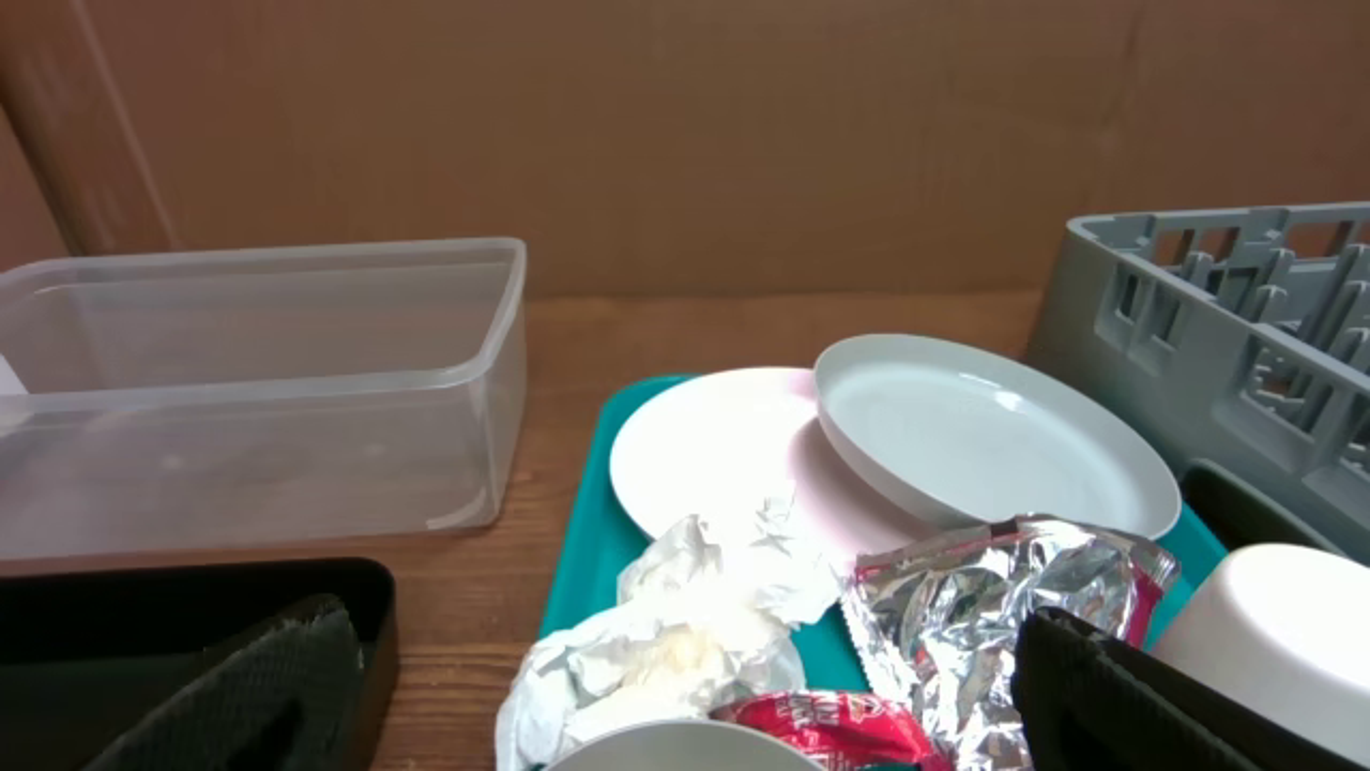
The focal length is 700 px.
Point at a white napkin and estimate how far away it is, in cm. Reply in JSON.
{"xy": [735, 579], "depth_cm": 24.7}
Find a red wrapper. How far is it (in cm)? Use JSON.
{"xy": [853, 729], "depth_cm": 23.7}
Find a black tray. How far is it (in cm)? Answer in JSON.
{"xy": [108, 632], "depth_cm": 28.9}
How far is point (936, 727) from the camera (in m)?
0.247
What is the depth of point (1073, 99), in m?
0.547
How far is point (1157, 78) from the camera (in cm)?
53.9
